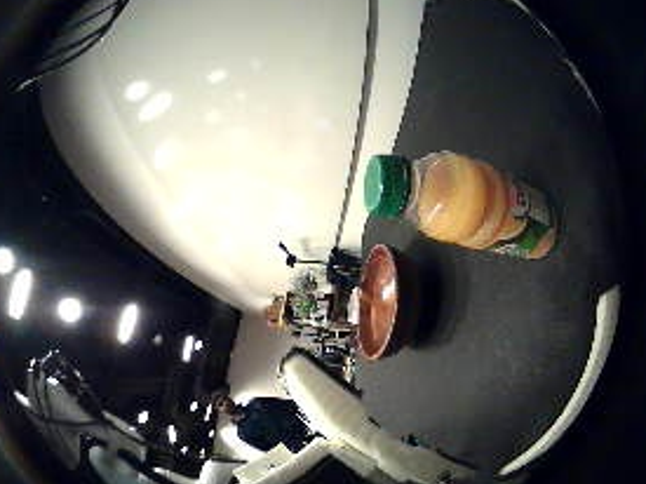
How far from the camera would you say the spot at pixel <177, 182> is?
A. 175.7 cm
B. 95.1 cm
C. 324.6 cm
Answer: B
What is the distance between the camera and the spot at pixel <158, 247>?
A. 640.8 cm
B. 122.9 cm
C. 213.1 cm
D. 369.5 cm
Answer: C
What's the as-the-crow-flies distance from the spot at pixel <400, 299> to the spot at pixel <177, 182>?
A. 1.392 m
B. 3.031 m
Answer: A
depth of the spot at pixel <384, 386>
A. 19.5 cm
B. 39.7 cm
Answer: B
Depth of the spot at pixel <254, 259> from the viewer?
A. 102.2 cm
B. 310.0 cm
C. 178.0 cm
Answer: C
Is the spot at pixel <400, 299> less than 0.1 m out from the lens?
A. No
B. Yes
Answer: A
